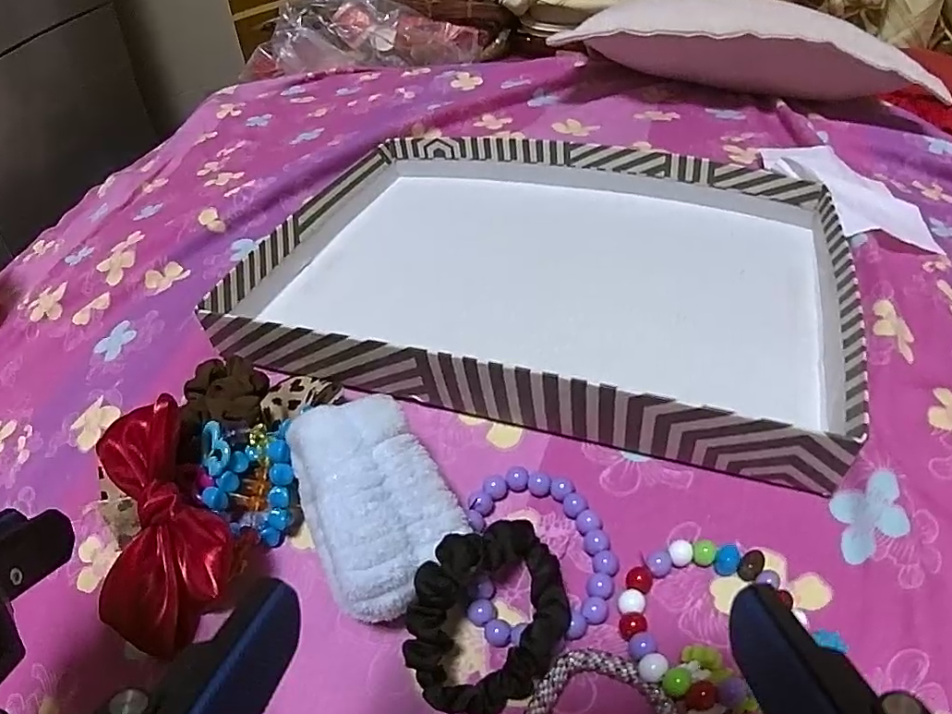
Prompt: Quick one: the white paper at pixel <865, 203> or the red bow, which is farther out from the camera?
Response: the white paper

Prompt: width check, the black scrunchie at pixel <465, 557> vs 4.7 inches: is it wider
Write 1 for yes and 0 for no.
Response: 0

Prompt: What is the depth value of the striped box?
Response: roughly 8.2 inches

